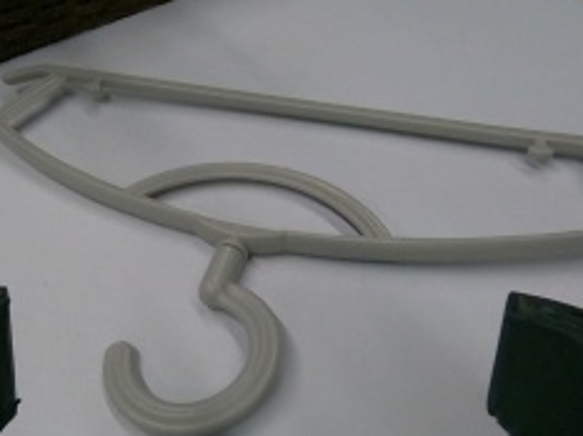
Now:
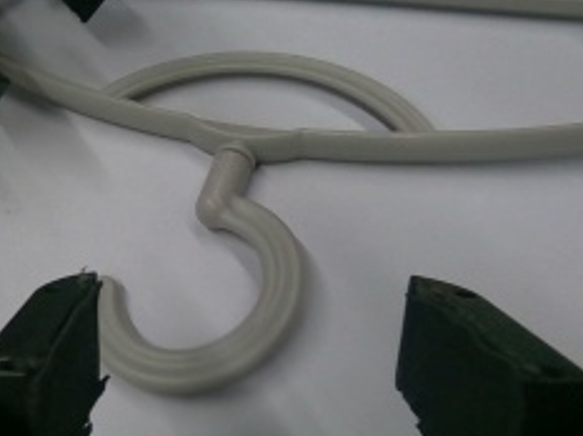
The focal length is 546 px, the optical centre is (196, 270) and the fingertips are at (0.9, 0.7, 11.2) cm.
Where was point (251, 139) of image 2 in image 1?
[245, 236]
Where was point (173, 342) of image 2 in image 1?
[176, 396]
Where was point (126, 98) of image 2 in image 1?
[145, 196]
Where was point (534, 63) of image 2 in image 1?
[475, 184]
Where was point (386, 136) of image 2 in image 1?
[355, 239]
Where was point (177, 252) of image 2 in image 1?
[182, 326]
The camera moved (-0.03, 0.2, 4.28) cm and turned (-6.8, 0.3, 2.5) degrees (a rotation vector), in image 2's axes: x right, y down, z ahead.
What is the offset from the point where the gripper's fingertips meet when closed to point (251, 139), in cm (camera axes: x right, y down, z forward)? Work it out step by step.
Same point in image 1: (245, 236)
Lens distortion: small
Without the rotation = (245, 236) rotated by (6.8, -0.3, -2.5) degrees = (240, 168)
Disparity in y = 168 - 139 = 29 px
Pixels from centre = 168 - 270 = -102 px
Depth = (focal length * move down - pixels from centre * move ahead) / disparity = (546 * 0.2 - (-102) * 4.28) / 29 = (109.2 - (-436.56)) / 29 = 545.76 / 29 = 18.8 cm
Right of the camera = (x - centre x) * depth / focal length = (251 - 196) * 18.8 / 546 = 1.9 cm
Down from the camera = (y - centre y) * depth / focal length = (139 - 270) * 18.8 / 546 = -4.5 cm
From the fingertips = (right, down, depth) - fingertips = (1.9, -4.5, 18.8) - (0.9, 0.7, 11.2) = (1.0, -5.2, 7.6) cm
Between the fingers? no
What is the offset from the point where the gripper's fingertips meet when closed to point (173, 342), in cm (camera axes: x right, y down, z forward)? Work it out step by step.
Same point in image 1: (176, 396)
Lens distortion: small, but the shift is too small to rely on once the turn is undone
Depth by eye: about 15.4 cm
Right of the camera = (x - centre x) * depth / focal length = (173 - 196) * 15.4 / 546 = -0.6 cm
Down from the camera = (y - centre y) * depth / focal length = (342 - 270) * 15.4 / 546 = 2.0 cm
From the fingertips = (right, down, depth) - fingertips = (-0.6, 2.0, 15.4) - (0.9, 0.7, 11.2) = (-1.5, 1.3, 4.2) cm
Between the fingers? no
